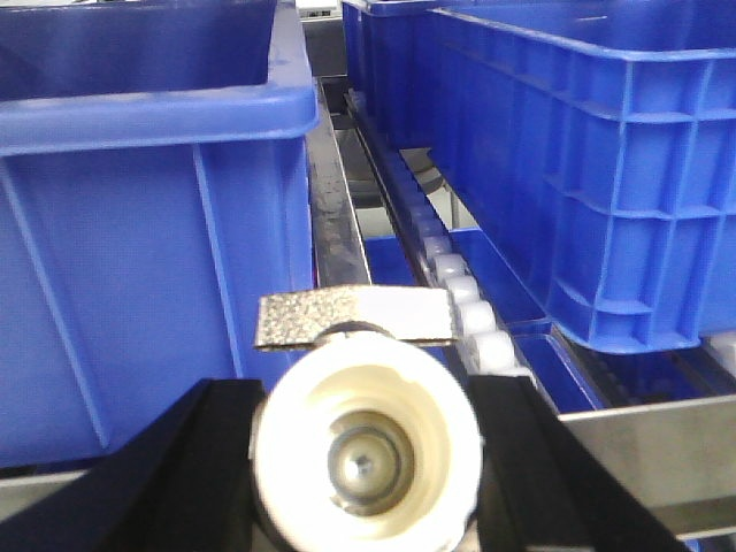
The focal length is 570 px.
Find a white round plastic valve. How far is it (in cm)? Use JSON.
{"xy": [366, 445], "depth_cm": 9.0}
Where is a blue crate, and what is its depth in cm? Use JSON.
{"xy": [156, 120], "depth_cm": 20.4}
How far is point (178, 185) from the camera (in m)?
0.222
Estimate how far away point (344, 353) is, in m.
0.091
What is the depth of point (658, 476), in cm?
26.5
